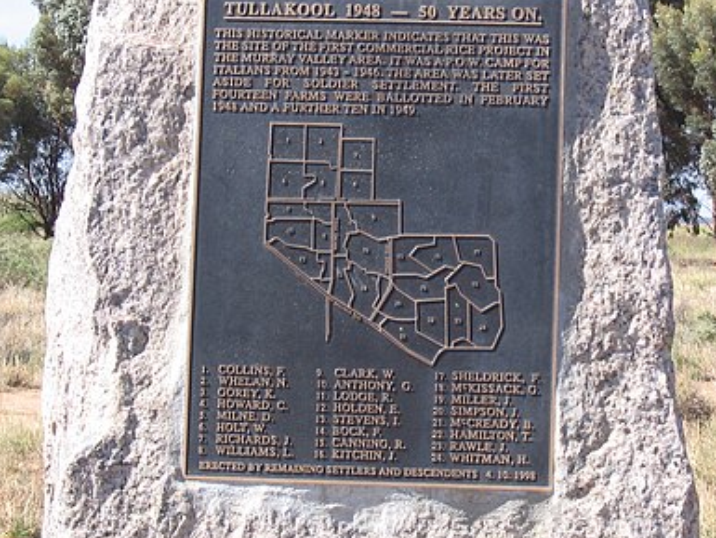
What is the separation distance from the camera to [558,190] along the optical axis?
4.35m

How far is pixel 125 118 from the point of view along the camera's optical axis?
4.48 meters

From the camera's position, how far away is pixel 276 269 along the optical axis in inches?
177

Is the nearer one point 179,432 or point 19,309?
point 179,432

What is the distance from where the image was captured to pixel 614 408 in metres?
4.26

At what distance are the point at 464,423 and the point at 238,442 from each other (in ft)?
2.55

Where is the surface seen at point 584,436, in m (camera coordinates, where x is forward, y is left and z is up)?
(4.28, -0.76, -0.56)

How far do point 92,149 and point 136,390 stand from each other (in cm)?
85

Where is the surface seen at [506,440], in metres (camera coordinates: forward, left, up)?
(4.33, -0.51, -0.58)

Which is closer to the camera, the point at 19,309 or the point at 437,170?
the point at 437,170

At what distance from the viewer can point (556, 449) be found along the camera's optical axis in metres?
4.28

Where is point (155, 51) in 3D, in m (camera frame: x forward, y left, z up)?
(4.49, 0.71, 0.76)

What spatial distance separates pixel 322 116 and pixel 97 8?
2.94ft

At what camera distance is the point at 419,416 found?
443cm

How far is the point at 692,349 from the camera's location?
1235 cm

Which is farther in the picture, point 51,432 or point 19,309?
point 19,309

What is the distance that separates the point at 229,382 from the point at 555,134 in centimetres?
141

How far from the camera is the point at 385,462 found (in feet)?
14.5

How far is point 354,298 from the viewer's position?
14.7 feet

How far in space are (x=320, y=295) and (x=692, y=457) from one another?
472cm

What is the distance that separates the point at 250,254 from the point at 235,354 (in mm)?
353
